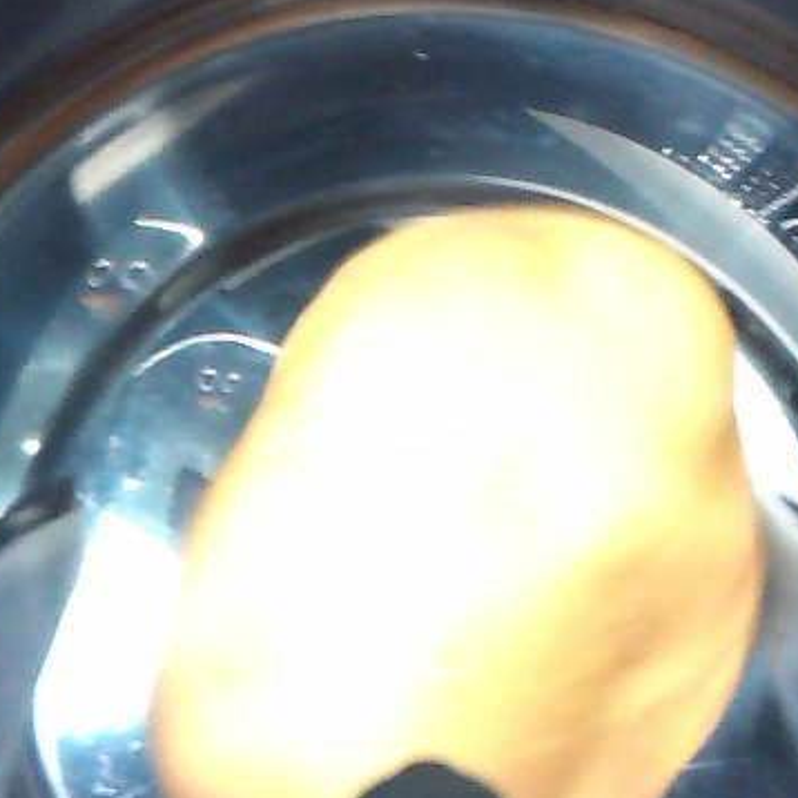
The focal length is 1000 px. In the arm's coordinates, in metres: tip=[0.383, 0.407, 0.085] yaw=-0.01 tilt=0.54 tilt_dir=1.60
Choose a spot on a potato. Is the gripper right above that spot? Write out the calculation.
Potato: at (460, 533)
Going straight down, the gripper lands at: (411, 503)
Gap right in the image ~ 0.005 m
Gap up in the image ~ -0.002 m
Image right, in the arm's axes = (cos(yaw), sin(yaw)) = (cos(-0.01), sin(-0.01)) = (1.000, -0.010)
Image up, in the arm's axes = (-sin(yaw), cos(yaw)) = (0.010, 1.000)
Move = gap right * image right + gap up * image up = 0.005 * (1.000, -0.010) + (-0.002) * (0.010, 1.000) = (0.005, -0.002) m
Goal = tip + move = (0.383, 0.407) + (0.005, -0.002) = (0.388, 0.405) m
Distance to move = sqrt(0.005**2 + (-0.002)**2) = 0.005 m
Lined up (within 0.02 m)? 0.005 < 0.02, so yes
